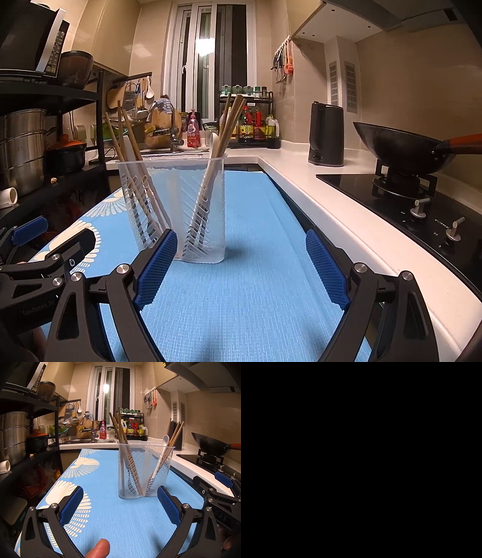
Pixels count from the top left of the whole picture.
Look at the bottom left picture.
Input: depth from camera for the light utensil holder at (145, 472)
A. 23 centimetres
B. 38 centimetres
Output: A
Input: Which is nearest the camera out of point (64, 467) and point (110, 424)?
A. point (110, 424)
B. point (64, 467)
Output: B
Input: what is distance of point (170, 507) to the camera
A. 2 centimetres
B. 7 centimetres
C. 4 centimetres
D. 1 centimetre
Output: B
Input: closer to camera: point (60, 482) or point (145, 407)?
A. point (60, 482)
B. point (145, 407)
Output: A
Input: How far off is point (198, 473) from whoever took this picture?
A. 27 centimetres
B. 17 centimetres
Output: A
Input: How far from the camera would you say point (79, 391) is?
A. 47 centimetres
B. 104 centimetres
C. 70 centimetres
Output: B
